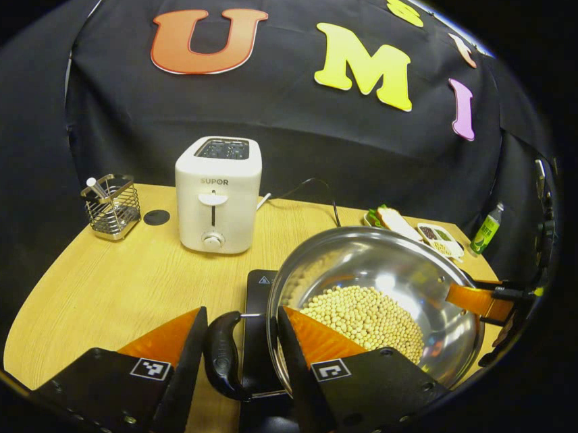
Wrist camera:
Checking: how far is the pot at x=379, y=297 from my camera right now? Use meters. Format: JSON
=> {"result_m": 0.23}
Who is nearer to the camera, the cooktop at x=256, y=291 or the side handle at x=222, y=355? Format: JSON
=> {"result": "side handle"}
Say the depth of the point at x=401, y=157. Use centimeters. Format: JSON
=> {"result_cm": 62}
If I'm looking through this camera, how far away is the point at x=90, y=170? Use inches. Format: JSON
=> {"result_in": 16}
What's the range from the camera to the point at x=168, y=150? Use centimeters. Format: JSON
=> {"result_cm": 46}
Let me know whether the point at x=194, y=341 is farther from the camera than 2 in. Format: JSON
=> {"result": true}
